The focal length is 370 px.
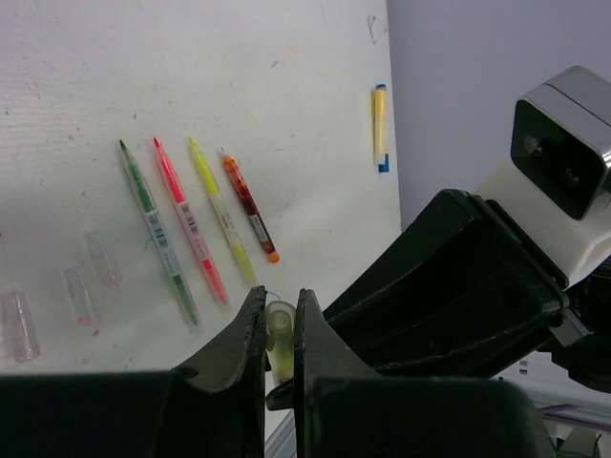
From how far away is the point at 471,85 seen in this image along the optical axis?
0.660 m

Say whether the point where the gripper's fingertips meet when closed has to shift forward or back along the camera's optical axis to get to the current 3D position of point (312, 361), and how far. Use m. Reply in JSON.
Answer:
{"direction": "back", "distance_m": 0.069}

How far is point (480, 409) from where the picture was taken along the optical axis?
0.032 metres

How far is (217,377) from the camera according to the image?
0.223ft

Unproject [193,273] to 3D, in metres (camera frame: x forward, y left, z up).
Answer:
(0.276, 0.088, -0.031)

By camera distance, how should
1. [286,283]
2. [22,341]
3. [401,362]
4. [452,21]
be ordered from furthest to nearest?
[452,21] → [286,283] → [22,341] → [401,362]

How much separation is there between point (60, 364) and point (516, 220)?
0.779 ft

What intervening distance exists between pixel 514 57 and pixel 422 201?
295 mm

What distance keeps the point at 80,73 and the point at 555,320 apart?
10.18 inches

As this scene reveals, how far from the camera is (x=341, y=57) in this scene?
492 mm

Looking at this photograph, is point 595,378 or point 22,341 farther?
point 595,378

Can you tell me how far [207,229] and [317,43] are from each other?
279mm

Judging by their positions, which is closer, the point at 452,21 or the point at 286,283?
the point at 286,283

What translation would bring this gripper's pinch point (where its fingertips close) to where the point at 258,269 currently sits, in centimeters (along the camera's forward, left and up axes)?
(19.7, 4.1, -1.0)

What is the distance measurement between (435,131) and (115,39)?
2.008 ft

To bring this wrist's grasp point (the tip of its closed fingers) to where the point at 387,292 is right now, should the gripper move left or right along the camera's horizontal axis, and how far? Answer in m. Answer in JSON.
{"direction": "right", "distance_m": 0.042}

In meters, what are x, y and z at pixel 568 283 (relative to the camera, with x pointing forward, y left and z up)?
(0.143, -0.100, -0.020)

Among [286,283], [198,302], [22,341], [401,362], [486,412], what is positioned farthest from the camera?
[286,283]

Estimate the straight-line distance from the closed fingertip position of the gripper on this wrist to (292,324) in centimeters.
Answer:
1.9

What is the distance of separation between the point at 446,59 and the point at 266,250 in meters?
0.540

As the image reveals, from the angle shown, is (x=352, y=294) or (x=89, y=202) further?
(x=89, y=202)

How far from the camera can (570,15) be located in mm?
571

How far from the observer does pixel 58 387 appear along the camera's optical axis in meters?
0.032

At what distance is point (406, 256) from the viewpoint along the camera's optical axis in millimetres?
167

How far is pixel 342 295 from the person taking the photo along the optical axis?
0.174 meters

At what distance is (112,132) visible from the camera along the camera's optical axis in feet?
0.720

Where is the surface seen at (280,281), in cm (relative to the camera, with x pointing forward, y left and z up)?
(37.8, 3.2, -5.1)
